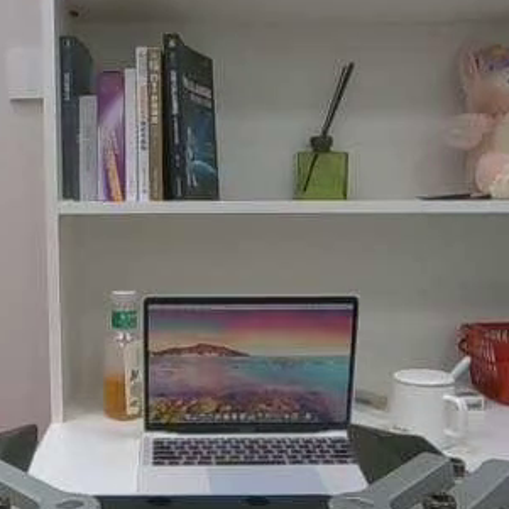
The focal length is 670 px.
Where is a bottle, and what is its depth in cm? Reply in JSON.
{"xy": [120, 347], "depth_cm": 105.0}
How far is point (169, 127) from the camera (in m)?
1.039
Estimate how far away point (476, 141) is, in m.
1.116
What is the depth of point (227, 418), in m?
0.958
